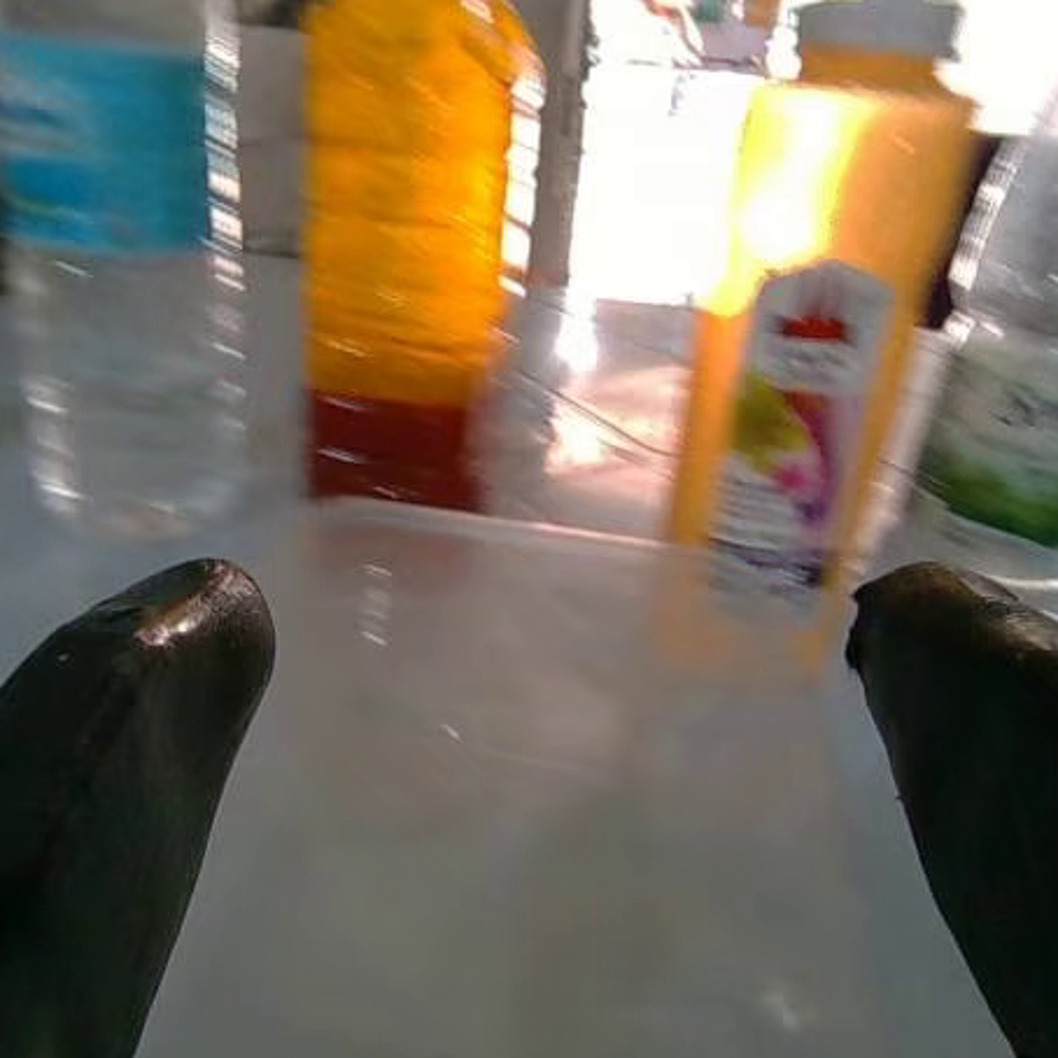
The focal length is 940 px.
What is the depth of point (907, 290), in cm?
21.7
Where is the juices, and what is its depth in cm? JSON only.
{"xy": [406, 252], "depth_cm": 27.3}
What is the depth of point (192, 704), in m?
0.080
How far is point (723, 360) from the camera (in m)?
0.246
